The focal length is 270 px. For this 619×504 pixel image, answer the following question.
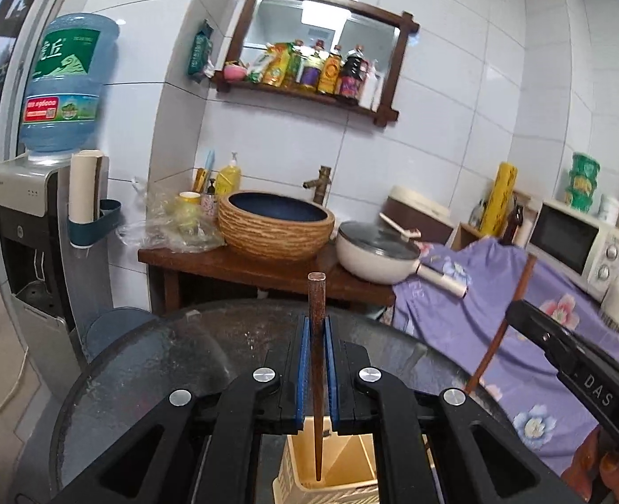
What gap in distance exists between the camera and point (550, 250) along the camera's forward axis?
0.75 meters

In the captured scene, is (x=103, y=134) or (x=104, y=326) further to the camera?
(x=104, y=326)

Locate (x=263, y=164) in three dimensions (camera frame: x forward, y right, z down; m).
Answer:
(1.080, -0.191, -0.360)

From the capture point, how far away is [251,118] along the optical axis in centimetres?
100.3

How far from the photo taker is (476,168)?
1132 mm

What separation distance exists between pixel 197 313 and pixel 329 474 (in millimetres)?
416

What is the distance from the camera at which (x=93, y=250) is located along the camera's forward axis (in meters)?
0.65

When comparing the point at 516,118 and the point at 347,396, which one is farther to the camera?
the point at 516,118

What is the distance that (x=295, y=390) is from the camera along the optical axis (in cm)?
7.6

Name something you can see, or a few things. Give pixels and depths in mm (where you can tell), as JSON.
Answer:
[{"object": "dark round desk", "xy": [151, 353], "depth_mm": 392}, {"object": "utensil basket", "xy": [293, 493]}]

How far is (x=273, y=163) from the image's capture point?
3.546 ft

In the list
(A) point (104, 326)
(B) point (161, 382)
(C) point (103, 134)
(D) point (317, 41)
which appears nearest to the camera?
(B) point (161, 382)

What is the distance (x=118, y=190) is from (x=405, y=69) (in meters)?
1.21

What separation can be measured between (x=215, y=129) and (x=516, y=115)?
1.52m

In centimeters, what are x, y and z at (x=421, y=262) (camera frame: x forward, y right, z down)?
(82.0, 35.8, 3.3)

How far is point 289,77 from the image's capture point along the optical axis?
886mm

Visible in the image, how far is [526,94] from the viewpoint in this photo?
92.0 cm

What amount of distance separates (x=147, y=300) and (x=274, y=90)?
0.90 meters
